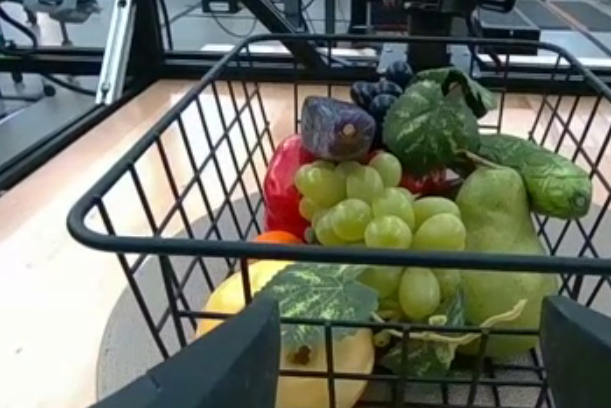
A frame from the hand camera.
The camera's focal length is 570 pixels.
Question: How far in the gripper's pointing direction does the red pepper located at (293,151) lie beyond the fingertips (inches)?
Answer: Approx. 10.3 in

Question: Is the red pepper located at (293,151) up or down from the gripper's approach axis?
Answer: Down

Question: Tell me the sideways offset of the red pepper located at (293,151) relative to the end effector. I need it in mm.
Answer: Left: 58 mm

